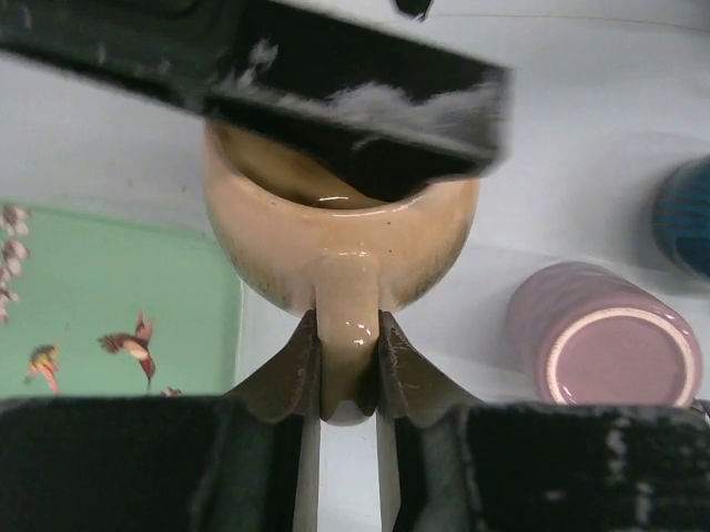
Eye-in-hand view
estimated 3D distance, point (x=537, y=20) to point (x=578, y=377) (cm): 22.4
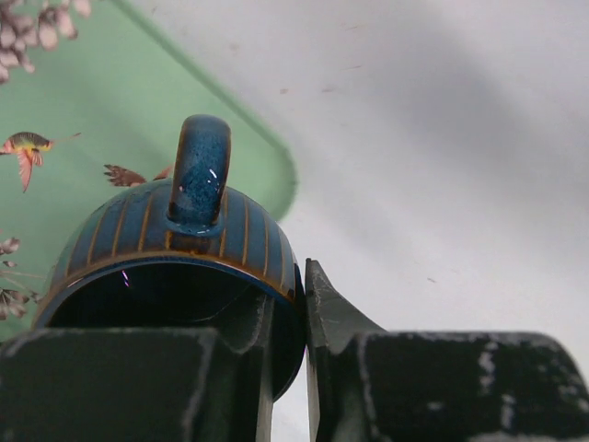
estimated 3D distance, point (x=93, y=295) to point (x=293, y=145) (cm): 20.7
